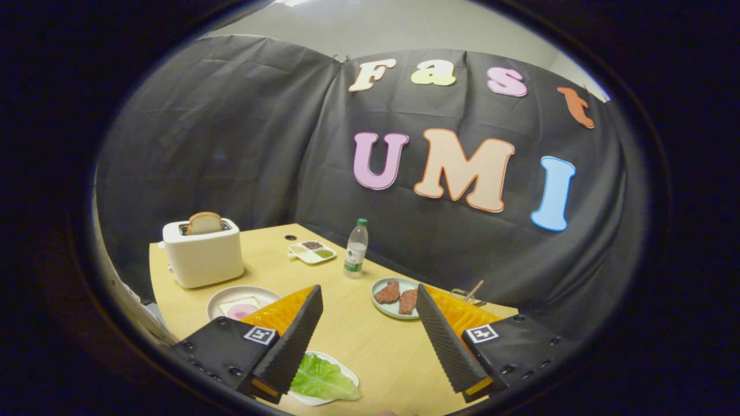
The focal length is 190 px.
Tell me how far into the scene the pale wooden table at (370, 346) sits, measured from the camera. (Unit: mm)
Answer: Around 328 mm.
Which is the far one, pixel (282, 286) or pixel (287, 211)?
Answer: Looks like pixel (287, 211).
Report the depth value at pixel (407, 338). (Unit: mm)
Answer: Maybe 370 mm.
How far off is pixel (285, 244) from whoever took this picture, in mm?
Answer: That's 711 mm.
